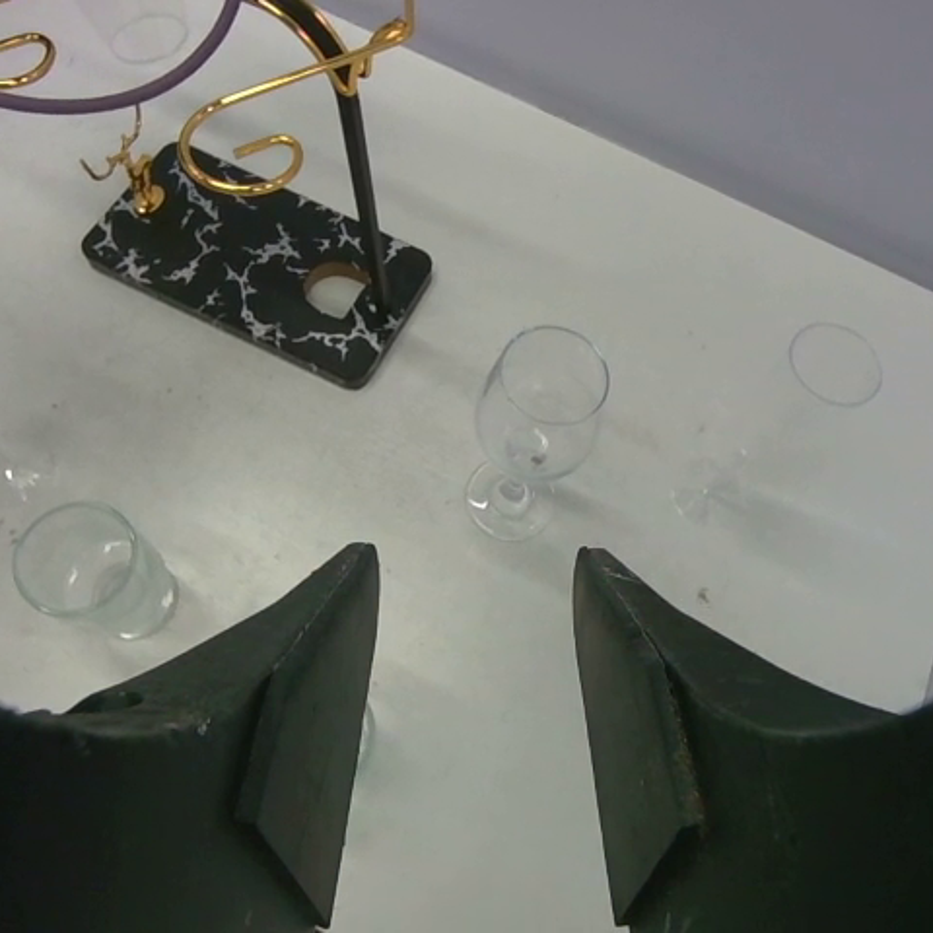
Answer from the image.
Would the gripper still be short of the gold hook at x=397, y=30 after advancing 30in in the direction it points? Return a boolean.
False

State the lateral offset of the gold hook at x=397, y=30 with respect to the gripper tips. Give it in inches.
Left by 1.7in.

